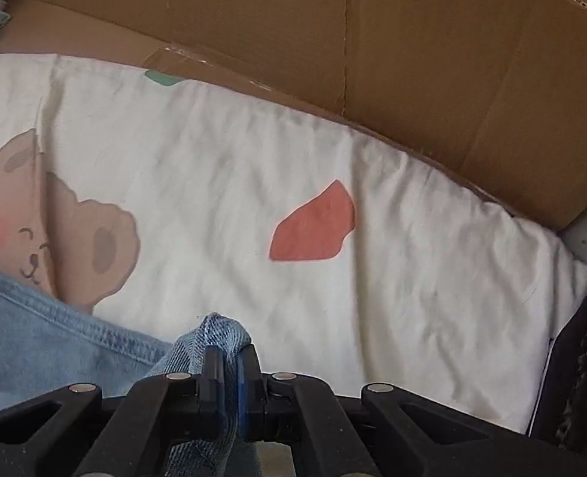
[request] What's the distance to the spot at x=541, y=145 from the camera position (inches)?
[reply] 11.3 inches
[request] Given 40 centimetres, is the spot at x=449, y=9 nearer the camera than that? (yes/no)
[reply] yes
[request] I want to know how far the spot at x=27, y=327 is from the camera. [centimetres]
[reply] 22.4 centimetres
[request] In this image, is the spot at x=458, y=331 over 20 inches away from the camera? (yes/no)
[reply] no
